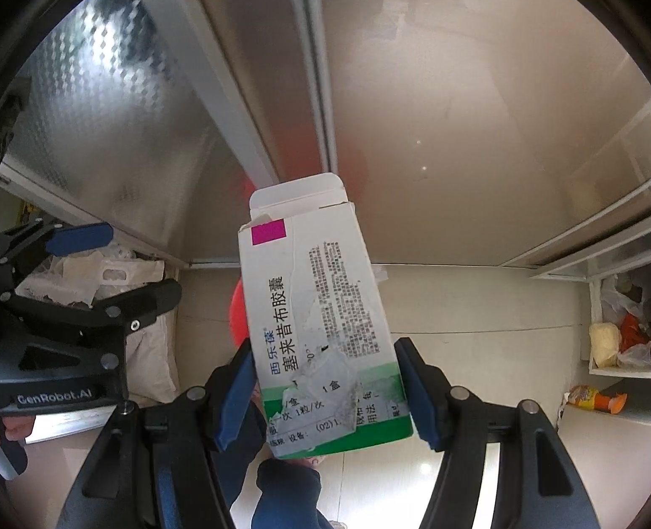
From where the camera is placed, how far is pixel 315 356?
0.10m

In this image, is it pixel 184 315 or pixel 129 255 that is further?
pixel 184 315

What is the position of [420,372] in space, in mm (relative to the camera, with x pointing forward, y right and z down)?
(83, 34, 39)

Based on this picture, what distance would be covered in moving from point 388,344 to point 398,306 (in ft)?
1.77

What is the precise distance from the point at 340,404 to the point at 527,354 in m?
0.76

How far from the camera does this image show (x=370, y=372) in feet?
0.31

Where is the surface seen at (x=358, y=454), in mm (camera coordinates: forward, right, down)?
(507, 82, 465)

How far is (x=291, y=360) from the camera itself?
9.8 cm

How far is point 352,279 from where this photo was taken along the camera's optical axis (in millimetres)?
111

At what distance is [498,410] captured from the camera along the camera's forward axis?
0.06 m

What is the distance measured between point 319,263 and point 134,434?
3.98 inches

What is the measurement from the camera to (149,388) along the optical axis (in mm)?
444

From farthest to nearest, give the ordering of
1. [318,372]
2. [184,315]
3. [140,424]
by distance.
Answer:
[184,315], [318,372], [140,424]

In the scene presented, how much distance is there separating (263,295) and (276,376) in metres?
0.04

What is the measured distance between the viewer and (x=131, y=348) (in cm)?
43.4

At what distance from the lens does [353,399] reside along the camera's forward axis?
0.290 ft

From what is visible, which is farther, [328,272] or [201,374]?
[201,374]

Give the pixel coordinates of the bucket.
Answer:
[238, 313]
